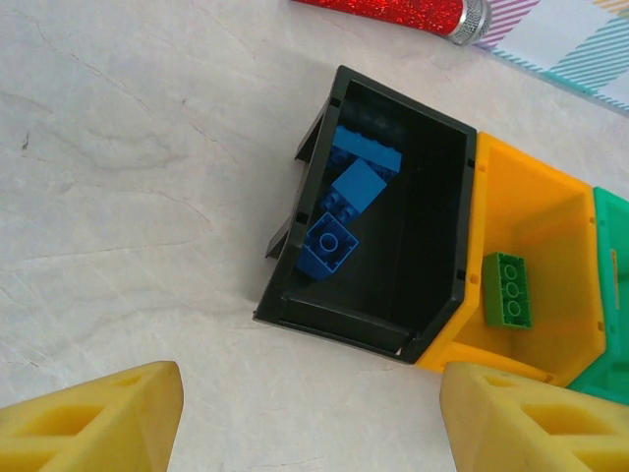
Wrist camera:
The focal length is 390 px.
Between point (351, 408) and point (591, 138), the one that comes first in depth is point (351, 408).
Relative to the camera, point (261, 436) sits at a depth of 25.6 centimeters.
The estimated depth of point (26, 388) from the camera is 22.3 centimeters.
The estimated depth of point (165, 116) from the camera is 30.3 centimeters.
